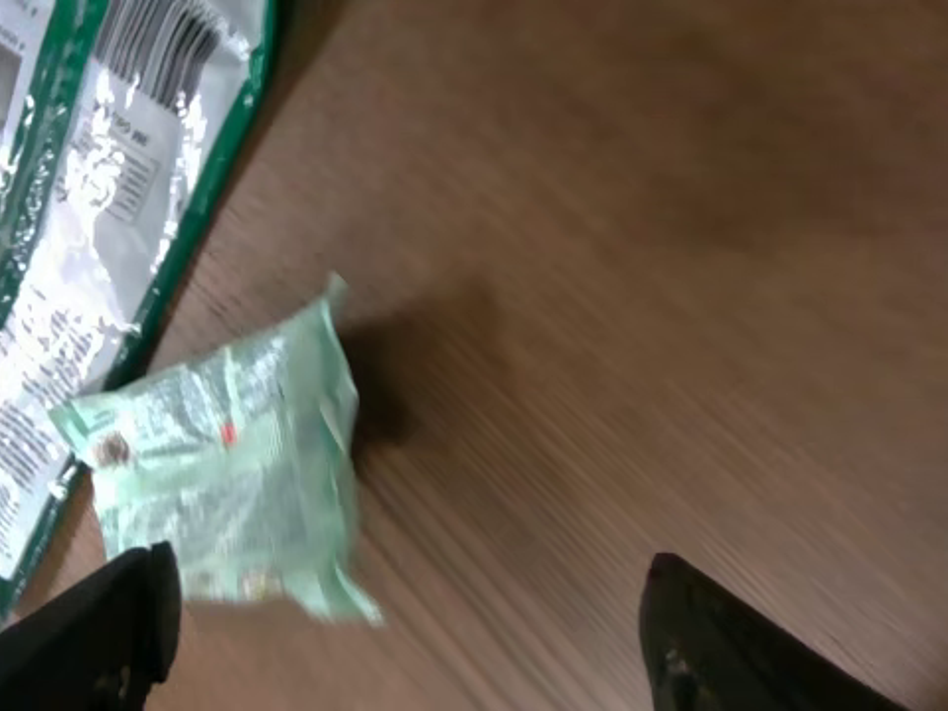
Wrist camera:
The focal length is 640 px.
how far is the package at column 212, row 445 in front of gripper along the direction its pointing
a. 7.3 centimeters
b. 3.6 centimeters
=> a. 7.3 centimeters
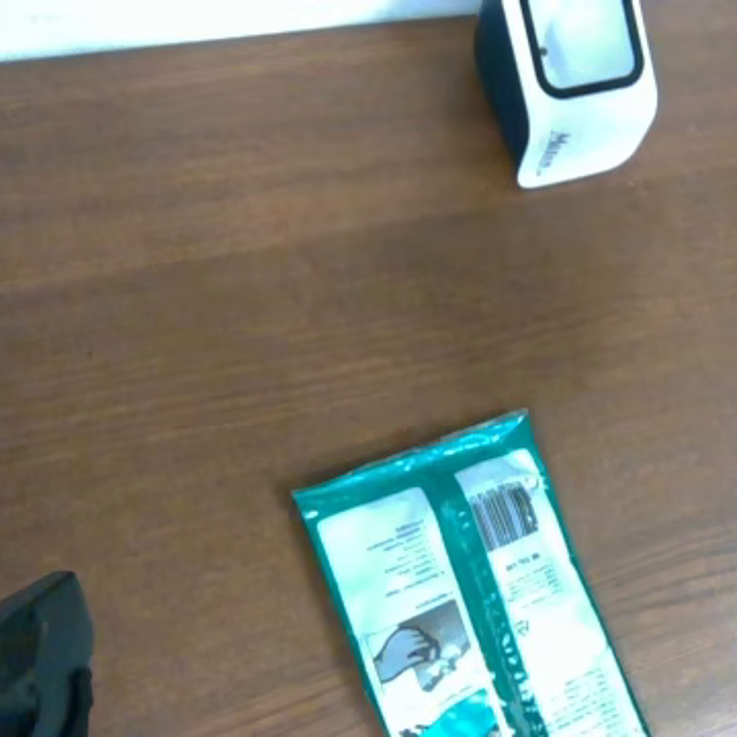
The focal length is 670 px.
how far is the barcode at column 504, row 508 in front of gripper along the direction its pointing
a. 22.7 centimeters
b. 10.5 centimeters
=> a. 22.7 centimeters
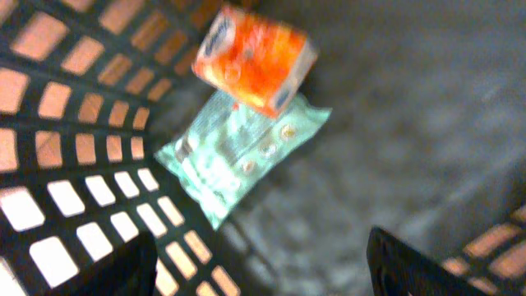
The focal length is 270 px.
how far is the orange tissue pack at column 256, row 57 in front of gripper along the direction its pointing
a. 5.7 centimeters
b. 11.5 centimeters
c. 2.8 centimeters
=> b. 11.5 centimeters
